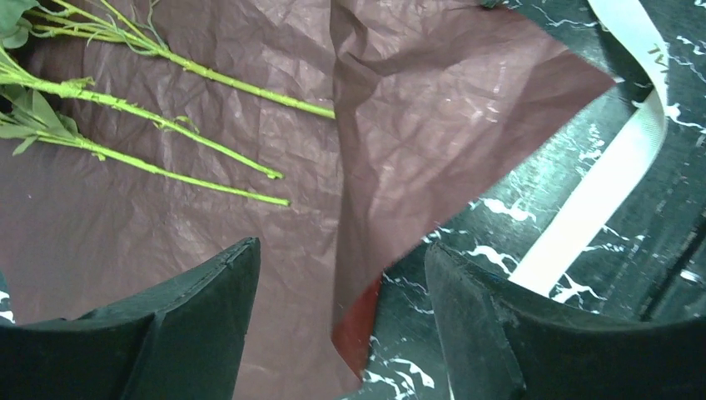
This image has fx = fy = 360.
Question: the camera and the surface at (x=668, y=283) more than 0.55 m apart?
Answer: No

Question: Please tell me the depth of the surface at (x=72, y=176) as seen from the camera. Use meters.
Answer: ~0.32 m

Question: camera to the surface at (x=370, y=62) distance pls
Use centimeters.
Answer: ~16 cm

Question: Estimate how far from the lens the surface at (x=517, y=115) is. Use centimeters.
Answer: ~13 cm

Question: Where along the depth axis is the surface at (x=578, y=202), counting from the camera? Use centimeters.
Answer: ~24 cm

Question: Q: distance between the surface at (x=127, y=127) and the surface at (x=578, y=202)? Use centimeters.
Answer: ~36 cm

